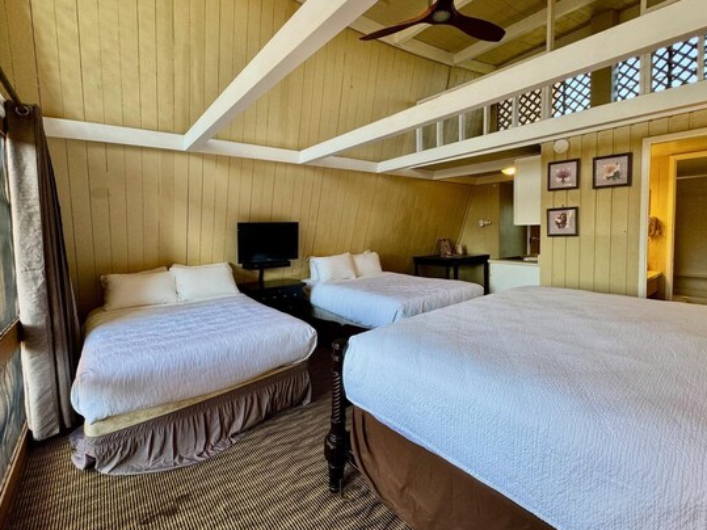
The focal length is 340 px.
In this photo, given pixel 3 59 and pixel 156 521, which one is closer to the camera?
pixel 156 521

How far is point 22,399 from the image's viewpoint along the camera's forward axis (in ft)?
6.54

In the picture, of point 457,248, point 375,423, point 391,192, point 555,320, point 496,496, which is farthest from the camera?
point 457,248

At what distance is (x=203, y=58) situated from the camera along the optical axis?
107 inches

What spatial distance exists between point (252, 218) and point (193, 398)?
2236mm

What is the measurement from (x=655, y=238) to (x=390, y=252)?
3.31m

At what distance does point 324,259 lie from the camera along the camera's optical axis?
13.7 ft

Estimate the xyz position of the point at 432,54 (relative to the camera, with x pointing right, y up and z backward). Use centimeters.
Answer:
(96, 256, -389)

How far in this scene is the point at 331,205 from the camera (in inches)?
168

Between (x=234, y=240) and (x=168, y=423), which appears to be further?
(x=234, y=240)

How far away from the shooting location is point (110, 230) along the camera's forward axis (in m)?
3.00

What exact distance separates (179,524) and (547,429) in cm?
152

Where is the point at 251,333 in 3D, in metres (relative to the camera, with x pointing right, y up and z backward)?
(-0.63, -0.41, -2.12)

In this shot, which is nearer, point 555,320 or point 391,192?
point 555,320

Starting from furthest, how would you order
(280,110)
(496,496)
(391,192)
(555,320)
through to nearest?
(391,192) → (280,110) → (555,320) → (496,496)

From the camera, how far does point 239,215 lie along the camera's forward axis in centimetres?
365

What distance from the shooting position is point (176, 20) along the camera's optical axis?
8.17 ft

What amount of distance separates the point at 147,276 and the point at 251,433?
1774mm

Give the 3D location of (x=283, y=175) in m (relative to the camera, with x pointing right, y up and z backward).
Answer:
(-0.76, 1.01, -3.71)

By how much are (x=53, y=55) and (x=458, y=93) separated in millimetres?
2731

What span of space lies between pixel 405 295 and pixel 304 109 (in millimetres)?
2148

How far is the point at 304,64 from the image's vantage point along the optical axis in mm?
3161

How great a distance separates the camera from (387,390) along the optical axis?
1340 millimetres
